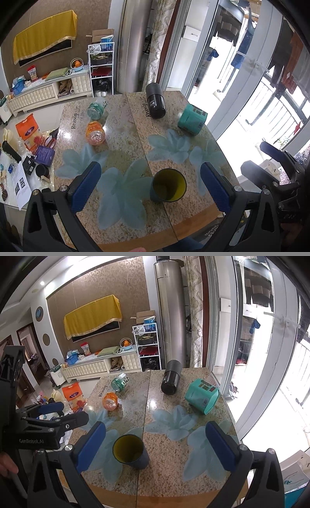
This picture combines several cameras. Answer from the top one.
### How wide is the black cylinder seen at [155, 101] from the gripper's point of view (millimeters)?
72 mm

### I want to know how far the black cylinder seen at [155, 101] is from the camera. [millimeters]
471 mm

### How far is the orange jar seen at [95, 133] from where the picture was taken (millimeters)?
339 mm

